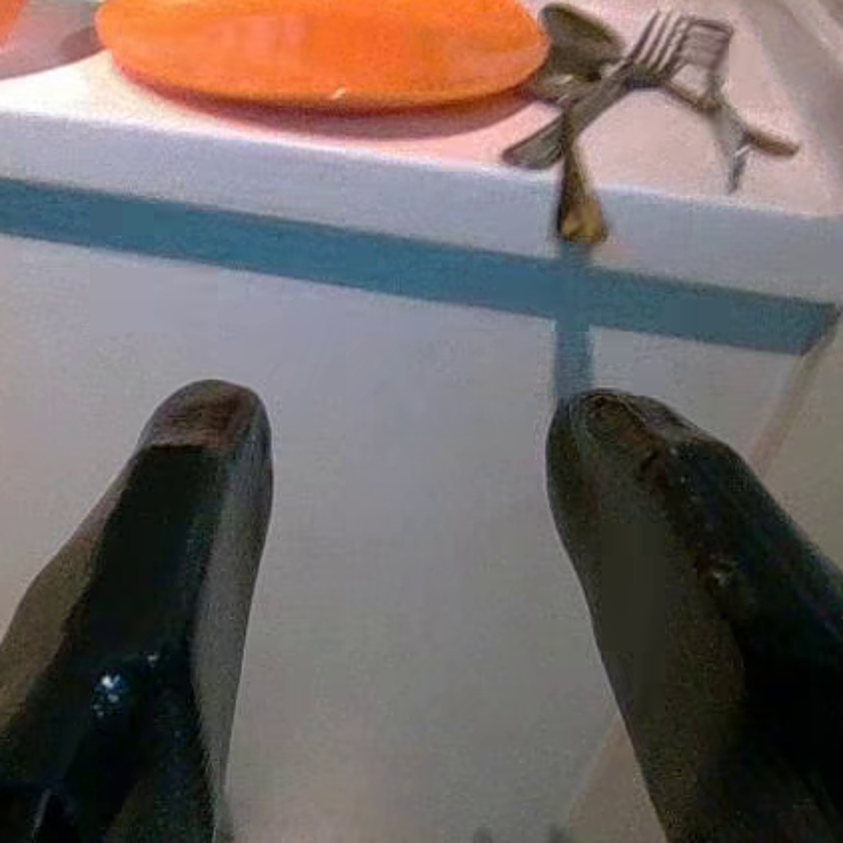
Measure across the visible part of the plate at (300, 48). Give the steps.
Real span ≈ 20.3 cm
Edges: (111, 51), (546, 46)
Span in pixels = √((546 - 111)² + (51 - 46)²) = 435 px
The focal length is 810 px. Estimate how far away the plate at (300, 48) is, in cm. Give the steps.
Depth = focal length · real span / span in pixels = 810 · 20.3 / 435 = 37.8 cm
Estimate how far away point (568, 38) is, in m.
0.417
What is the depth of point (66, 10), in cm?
46.5
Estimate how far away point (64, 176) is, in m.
0.352
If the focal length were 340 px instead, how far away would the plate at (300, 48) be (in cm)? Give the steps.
Depth = focal length · real span / span in pixels = 340 · 20.3 / 435 = 15.9 cm
